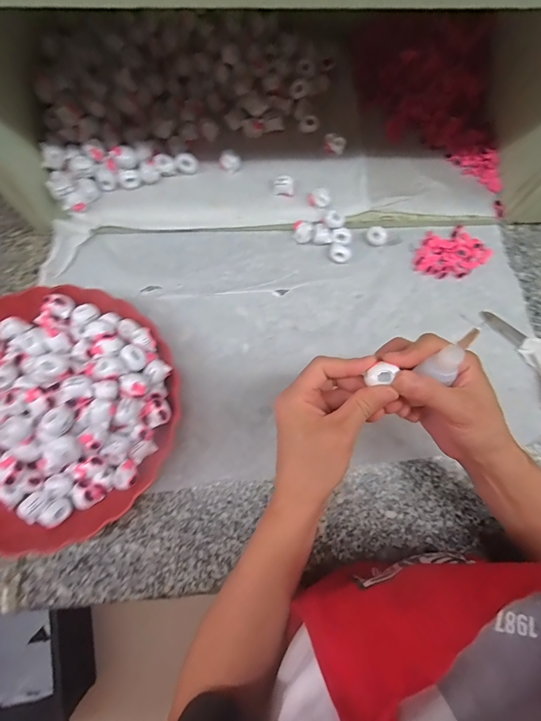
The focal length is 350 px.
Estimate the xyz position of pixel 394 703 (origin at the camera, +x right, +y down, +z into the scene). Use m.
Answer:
(0.055, 0.153, 0.155)

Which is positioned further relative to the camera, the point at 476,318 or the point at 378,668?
the point at 476,318

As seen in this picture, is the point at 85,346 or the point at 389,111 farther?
the point at 389,111

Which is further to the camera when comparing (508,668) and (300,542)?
(300,542)

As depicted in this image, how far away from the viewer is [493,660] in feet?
0.581

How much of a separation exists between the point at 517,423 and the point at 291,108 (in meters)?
0.478

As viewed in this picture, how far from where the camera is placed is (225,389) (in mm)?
383

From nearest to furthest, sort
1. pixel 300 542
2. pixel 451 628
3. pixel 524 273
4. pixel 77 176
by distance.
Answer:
pixel 451 628, pixel 300 542, pixel 77 176, pixel 524 273

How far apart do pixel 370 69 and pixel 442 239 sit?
0.785ft

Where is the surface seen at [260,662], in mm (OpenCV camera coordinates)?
(-7, 225, 260)

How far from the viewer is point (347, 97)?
462 millimetres

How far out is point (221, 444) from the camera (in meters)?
0.368

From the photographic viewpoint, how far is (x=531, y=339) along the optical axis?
41.3 cm

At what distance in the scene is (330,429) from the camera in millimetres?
246

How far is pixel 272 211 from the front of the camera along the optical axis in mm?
433

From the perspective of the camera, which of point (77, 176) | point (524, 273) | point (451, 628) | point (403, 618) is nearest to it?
point (451, 628)

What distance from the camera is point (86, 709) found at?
0.852 metres

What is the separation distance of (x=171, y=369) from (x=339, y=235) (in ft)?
0.834

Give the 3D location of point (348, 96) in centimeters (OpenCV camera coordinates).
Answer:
(10.3, -34.9, 46.2)

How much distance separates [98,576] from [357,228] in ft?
1.557

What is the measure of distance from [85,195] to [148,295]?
0.426 feet

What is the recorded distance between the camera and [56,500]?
1.094ft

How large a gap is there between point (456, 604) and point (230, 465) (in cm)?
23.2
